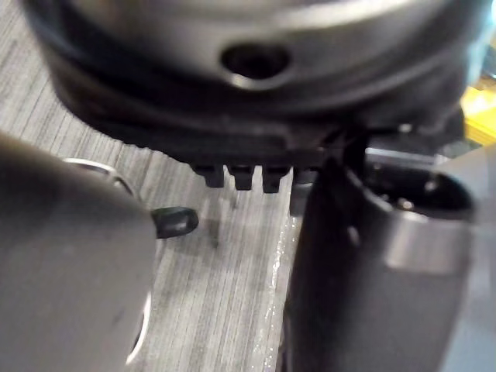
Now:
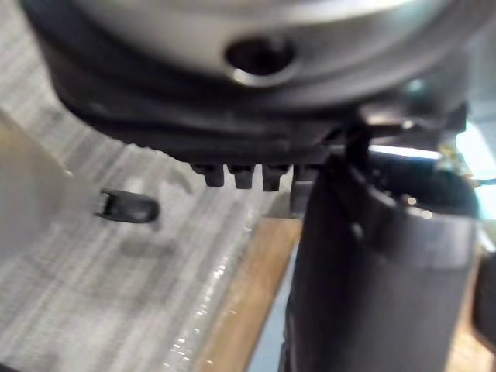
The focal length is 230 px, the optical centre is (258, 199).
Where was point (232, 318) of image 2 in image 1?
hidden
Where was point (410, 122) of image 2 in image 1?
moved
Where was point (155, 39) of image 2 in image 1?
moved
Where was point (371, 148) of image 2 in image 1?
moved
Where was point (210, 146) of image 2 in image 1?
on the gripper
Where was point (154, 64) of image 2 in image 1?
on the gripper
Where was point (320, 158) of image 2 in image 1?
on the gripper
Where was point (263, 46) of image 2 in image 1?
on the gripper
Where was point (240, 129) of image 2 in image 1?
on the gripper
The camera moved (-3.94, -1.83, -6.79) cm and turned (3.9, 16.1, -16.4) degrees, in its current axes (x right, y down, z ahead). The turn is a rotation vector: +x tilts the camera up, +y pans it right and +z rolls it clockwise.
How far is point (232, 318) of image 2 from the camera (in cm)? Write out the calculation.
In image 1: hidden, so can't triangulate
Depth by eye ≈ 57.6 cm
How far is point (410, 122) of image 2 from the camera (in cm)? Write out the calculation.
In image 1: it moved, so can't triangulate
Depth by eye ≈ 5.1 cm
